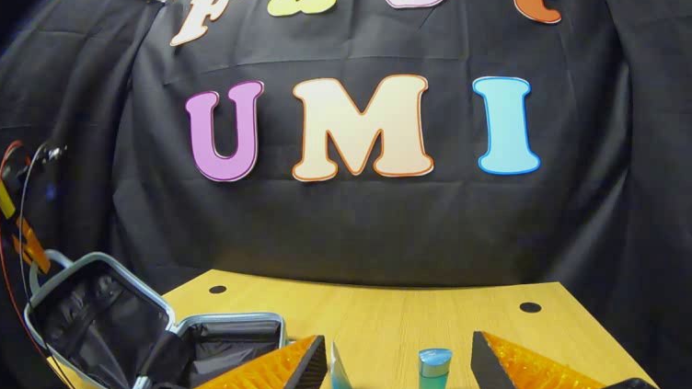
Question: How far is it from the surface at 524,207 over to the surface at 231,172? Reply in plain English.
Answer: Roughly 0.861 m.

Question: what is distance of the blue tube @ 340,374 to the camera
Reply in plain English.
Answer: Estimated at 0.353 m.

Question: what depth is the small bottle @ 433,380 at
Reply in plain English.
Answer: Close to 0.291 m.

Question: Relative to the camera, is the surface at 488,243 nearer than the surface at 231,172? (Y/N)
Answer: Y

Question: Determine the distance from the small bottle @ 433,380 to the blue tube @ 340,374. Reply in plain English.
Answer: roughly 0.138 m

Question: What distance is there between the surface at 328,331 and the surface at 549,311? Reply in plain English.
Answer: approx 0.537 m

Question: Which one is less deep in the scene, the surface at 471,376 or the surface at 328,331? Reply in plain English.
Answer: The surface at 471,376 is nearer the lens.

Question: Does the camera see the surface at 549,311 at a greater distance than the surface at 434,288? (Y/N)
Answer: N

